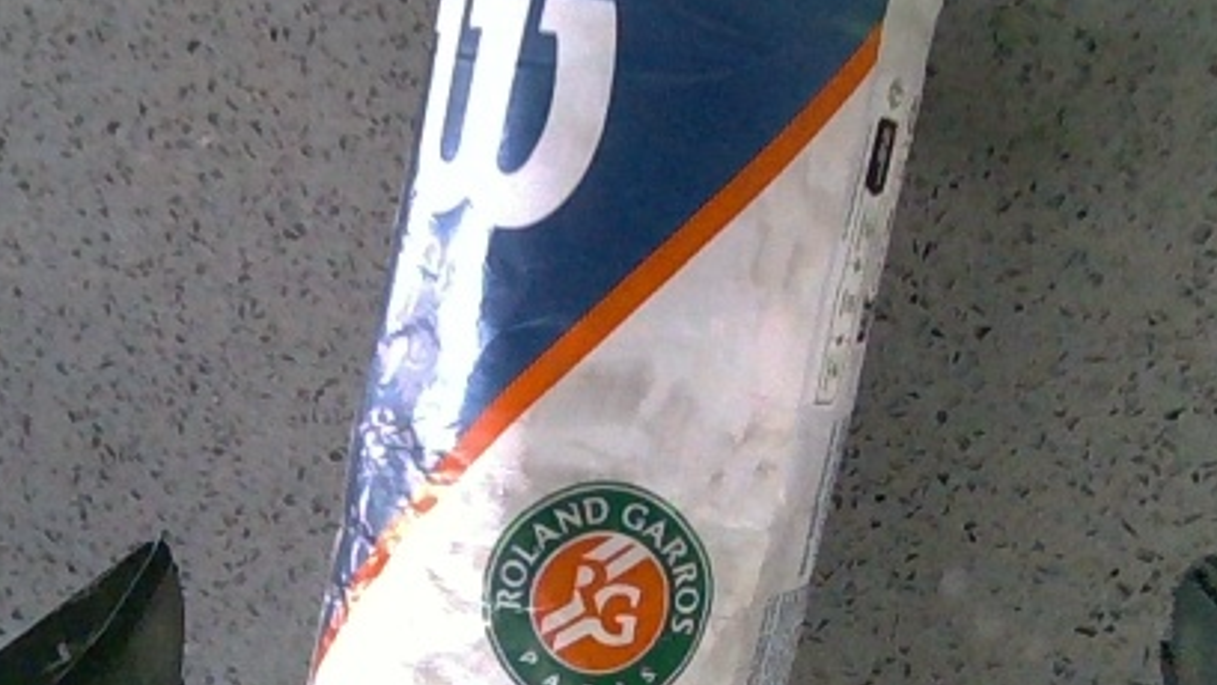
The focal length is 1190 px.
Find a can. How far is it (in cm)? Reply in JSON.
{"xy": [685, 34], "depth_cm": 13.9}
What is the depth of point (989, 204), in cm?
19.9
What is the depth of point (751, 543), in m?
0.15
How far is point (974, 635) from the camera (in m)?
0.20
